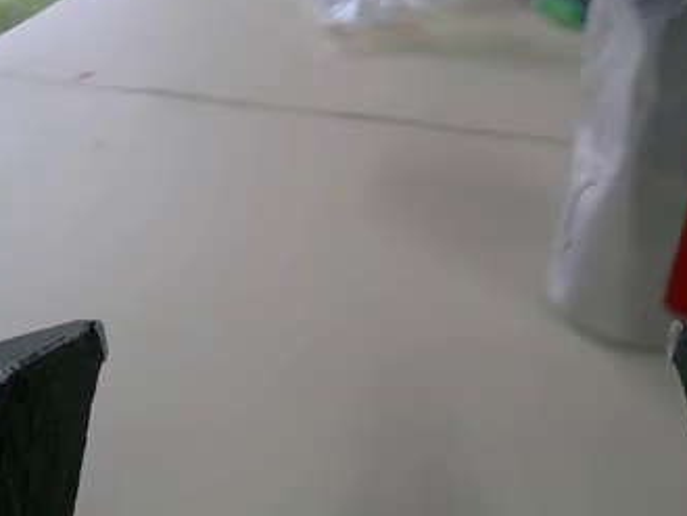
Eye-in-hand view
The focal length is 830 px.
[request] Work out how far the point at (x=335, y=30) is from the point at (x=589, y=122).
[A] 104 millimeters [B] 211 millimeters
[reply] B
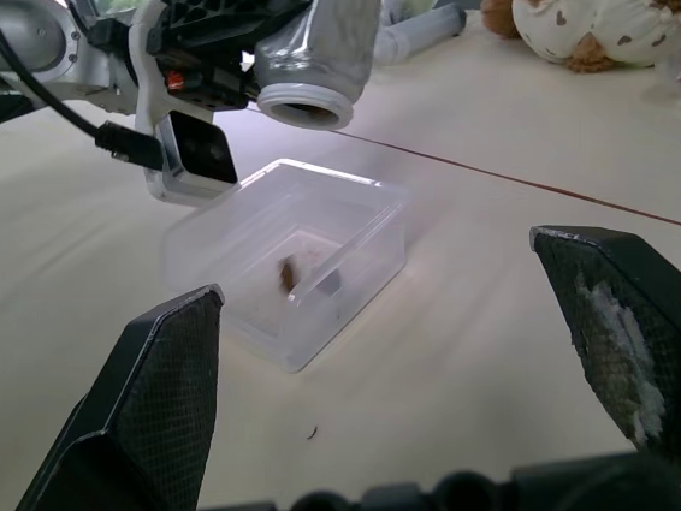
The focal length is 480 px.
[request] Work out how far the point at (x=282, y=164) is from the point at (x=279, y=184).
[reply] 13 millimeters
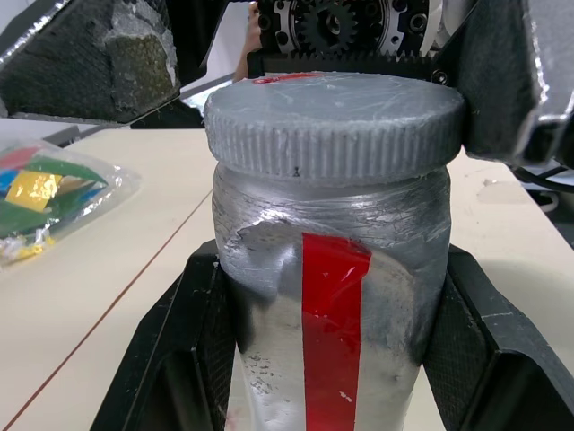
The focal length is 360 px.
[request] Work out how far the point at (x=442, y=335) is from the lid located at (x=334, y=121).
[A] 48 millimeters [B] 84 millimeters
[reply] A
